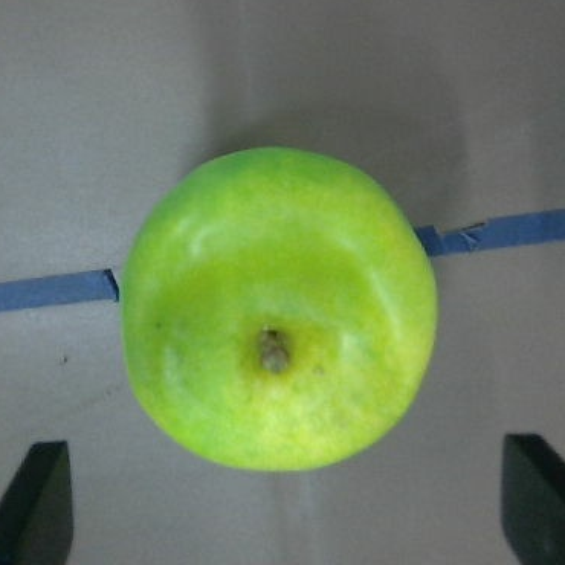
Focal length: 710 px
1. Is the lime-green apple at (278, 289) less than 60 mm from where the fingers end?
yes
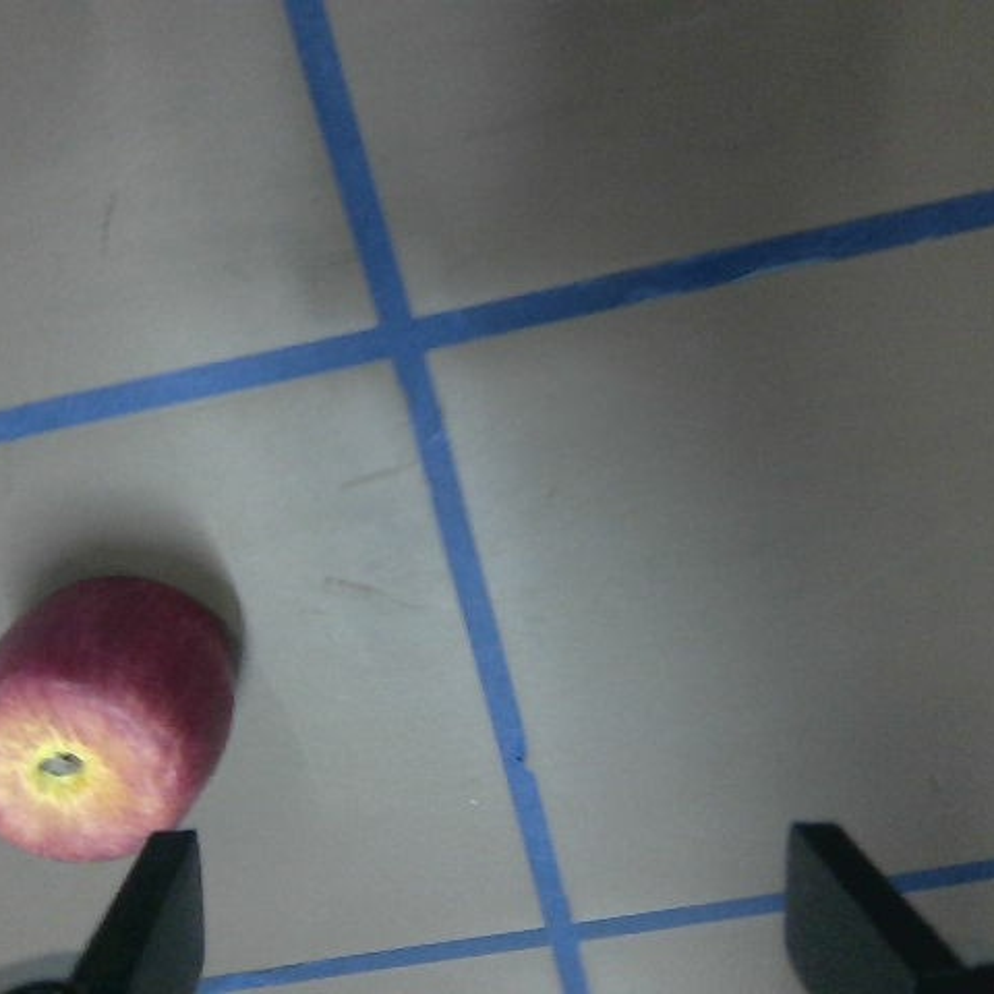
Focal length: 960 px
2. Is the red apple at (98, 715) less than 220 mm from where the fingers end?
yes
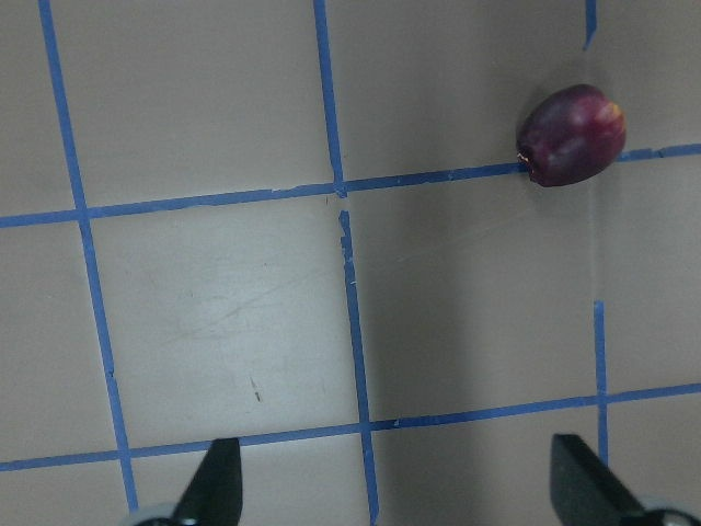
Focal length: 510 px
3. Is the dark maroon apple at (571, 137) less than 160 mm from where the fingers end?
no
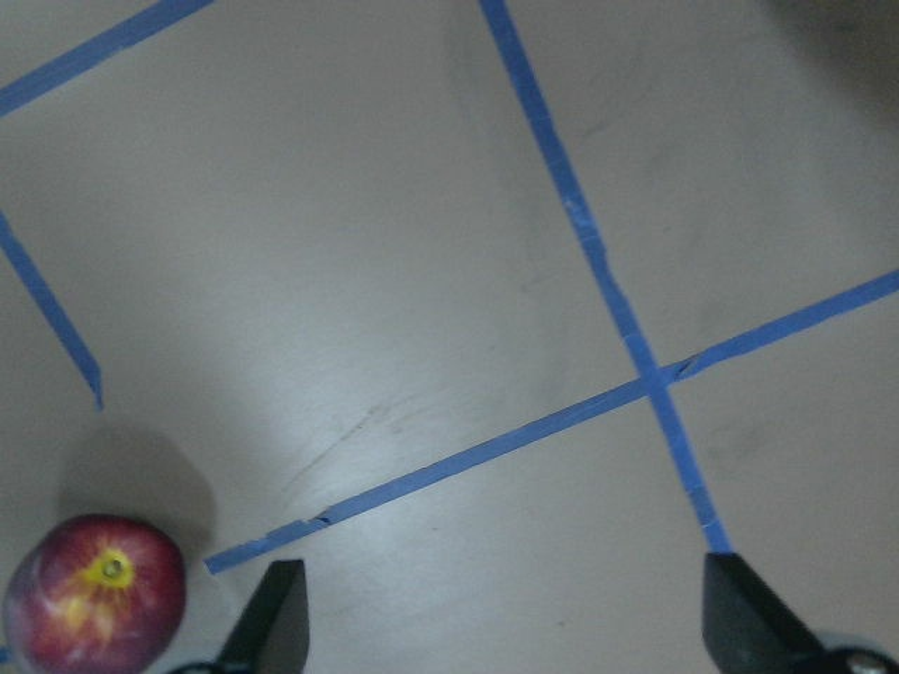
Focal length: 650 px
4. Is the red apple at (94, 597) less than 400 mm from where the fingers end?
yes
